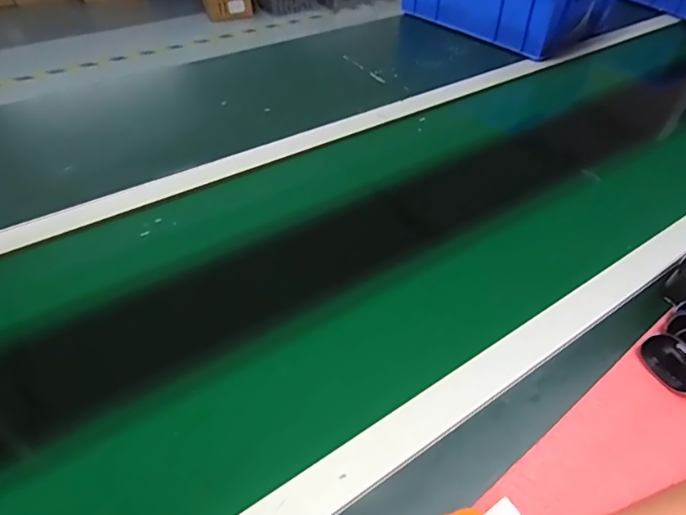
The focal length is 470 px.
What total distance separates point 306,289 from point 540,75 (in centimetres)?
75.9

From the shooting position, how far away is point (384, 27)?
3.793ft

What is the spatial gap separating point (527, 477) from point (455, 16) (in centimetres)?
97.5

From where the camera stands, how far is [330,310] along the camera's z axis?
67.6 cm

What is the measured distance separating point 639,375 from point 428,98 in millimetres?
581

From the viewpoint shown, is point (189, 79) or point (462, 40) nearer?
point (189, 79)

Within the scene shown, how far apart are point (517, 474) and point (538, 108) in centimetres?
95.5

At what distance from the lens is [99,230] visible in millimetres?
568

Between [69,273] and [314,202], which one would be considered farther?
[314,202]

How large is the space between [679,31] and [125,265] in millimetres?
1465

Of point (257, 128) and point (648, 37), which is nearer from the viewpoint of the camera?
point (257, 128)

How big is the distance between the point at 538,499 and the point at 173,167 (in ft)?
2.02

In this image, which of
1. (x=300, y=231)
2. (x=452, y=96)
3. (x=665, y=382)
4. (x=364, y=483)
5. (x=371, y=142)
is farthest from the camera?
(x=452, y=96)

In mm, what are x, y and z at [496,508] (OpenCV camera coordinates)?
(117, 191, 354)

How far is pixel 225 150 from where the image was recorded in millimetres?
732

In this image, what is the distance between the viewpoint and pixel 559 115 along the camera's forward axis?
117.7cm

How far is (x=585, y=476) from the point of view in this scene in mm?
373

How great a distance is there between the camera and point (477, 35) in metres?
1.02

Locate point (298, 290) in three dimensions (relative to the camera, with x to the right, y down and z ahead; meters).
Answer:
(-0.062, 0.046, 0.657)

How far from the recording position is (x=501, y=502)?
1.173ft

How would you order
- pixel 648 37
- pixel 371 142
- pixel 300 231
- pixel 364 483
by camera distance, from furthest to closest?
1. pixel 648 37
2. pixel 371 142
3. pixel 300 231
4. pixel 364 483

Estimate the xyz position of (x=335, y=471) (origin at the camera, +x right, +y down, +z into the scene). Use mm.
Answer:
(-6, 173, 380)

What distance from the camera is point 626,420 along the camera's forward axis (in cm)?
40.4
